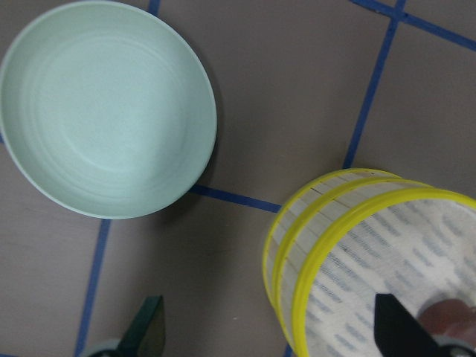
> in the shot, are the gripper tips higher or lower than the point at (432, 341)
higher
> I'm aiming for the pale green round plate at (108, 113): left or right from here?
left
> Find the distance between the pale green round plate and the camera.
348 mm
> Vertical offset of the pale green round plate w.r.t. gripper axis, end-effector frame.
up by 103 mm
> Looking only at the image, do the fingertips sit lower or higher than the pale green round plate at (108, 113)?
lower
